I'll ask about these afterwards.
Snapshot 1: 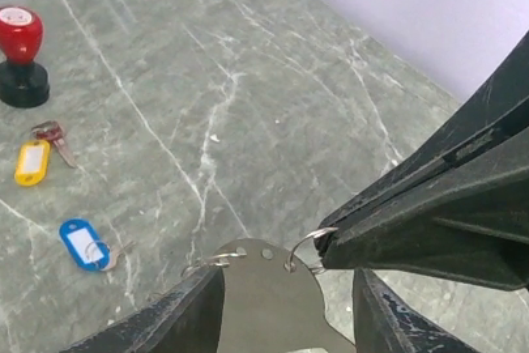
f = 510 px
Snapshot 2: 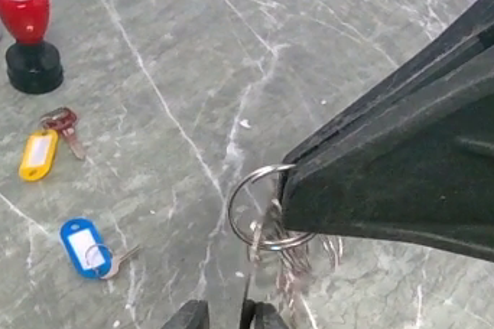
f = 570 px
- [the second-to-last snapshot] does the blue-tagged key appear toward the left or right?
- Left.
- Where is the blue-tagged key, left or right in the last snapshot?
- Left.
